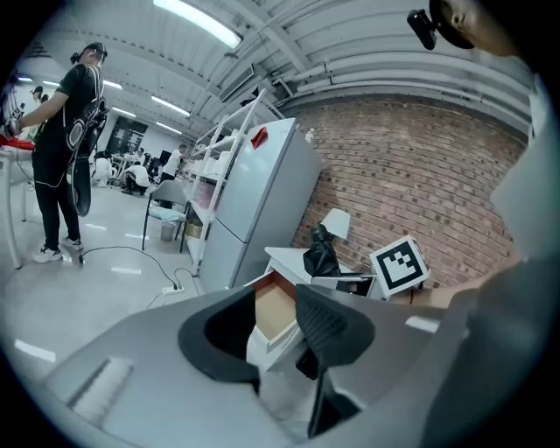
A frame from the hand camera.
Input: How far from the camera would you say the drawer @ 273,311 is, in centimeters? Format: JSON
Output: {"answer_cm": 59.4}
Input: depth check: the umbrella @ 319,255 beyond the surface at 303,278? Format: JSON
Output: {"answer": false}
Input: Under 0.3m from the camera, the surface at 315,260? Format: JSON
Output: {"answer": true}
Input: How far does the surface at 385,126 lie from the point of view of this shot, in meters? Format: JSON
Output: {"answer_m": 0.854}
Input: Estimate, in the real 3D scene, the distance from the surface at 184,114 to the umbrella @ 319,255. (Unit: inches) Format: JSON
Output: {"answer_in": 188.8}
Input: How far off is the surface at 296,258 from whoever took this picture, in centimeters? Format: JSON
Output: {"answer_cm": 71.8}
